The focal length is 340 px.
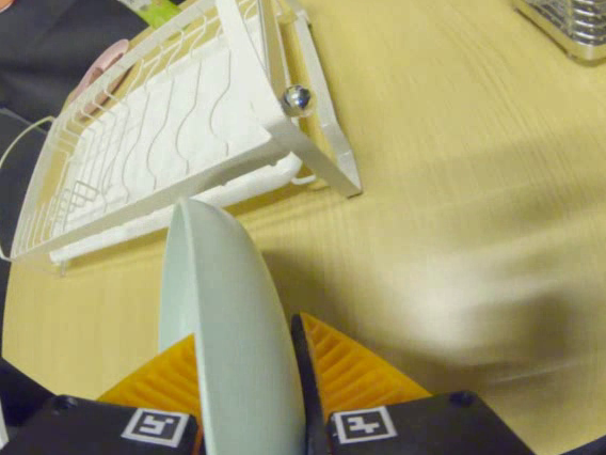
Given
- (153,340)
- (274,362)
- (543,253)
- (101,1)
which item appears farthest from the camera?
(101,1)

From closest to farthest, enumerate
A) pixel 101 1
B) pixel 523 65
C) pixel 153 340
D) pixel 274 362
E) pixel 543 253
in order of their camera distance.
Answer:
pixel 274 362, pixel 543 253, pixel 523 65, pixel 153 340, pixel 101 1

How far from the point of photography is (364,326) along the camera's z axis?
179 millimetres

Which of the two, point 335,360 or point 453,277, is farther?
point 453,277

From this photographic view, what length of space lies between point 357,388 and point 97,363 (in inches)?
11.94

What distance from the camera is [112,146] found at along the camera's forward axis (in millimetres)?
387

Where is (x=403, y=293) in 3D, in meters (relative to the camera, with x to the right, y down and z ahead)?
(0.054, 0.041, 0.176)

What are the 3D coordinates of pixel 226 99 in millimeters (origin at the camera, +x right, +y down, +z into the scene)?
(-71, -137, 298)

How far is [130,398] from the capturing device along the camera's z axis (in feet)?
0.265

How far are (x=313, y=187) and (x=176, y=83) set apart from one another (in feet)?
0.894

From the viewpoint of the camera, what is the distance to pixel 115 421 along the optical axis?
6.3cm

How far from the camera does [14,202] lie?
702 mm

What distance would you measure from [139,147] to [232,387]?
346 mm

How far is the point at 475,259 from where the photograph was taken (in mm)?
163

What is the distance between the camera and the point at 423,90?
0.691 feet

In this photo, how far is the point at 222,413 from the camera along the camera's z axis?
74mm

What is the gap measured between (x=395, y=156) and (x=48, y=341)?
47.4 cm

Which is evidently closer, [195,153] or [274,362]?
[274,362]

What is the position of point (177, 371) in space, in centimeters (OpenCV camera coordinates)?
(-4.0, 5.6, 10.0)

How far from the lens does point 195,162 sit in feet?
0.918

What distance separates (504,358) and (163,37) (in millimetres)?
434

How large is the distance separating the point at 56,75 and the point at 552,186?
1093 millimetres

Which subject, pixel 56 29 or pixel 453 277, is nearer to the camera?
pixel 453 277
